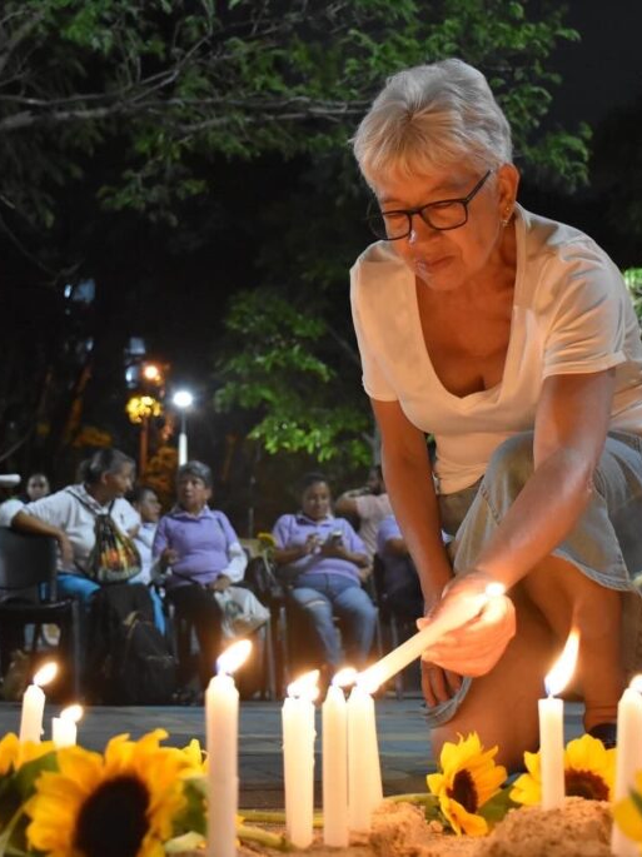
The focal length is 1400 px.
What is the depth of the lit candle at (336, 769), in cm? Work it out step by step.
Opposite edges: (339, 671), (333, 846)
True size ~ 23.2 cm
Apparent size = sqrt((339 - 333)**2 + (846 - 671)**2) = 175 px
Depth = focal length * true size / apparent size = 1400 * 23.2 / 175 = 185.6 cm
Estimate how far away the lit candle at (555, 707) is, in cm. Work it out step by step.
Opposite edges: (569, 634), (553, 809)
True size ~ 23.8 cm
Apparent size = sqrt((569 - 553)**2 + (809 - 634)**2) = 176 px
Depth = focal length * true size / apparent size = 1400 * 23.8 / 176 = 189.3 cm
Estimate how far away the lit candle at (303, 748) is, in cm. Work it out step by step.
Opposite edges: (300, 675), (294, 847)
True size ~ 22.7 cm
Apparent size = sqrt((300 - 294)**2 + (847 - 675)**2) = 172 px
Depth = focal length * true size / apparent size = 1400 * 22.7 / 172 = 184.8 cm
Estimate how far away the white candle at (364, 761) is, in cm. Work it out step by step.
Opposite edges: (363, 673), (364, 832)
True size ~ 23.4 cm
Apparent size = sqrt((364 - 363)**2 + (832 - 673)**2) = 159 px
Depth = focal length * true size / apparent size = 1400 * 23.4 / 159 = 206.0 cm
